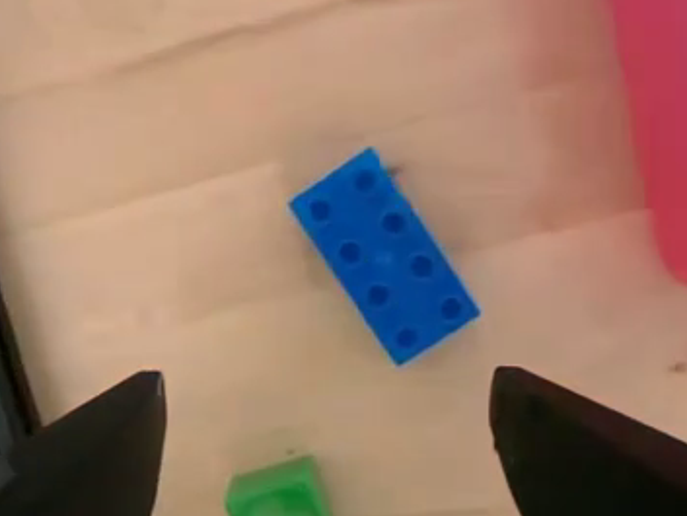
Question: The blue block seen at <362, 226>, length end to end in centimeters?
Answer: 6.3 centimeters.

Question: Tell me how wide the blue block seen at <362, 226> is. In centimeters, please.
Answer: 3.1 centimeters.

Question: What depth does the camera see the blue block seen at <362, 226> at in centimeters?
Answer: 19.8 centimeters.

